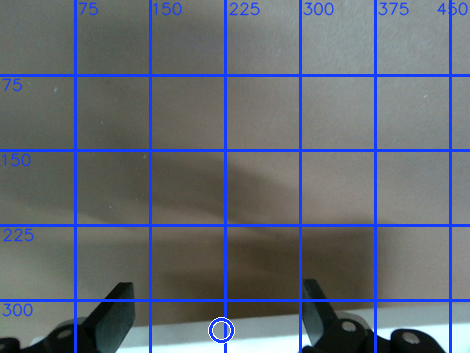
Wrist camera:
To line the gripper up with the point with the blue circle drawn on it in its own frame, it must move 2 centimetres down.
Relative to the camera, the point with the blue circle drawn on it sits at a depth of 16 centimetres.
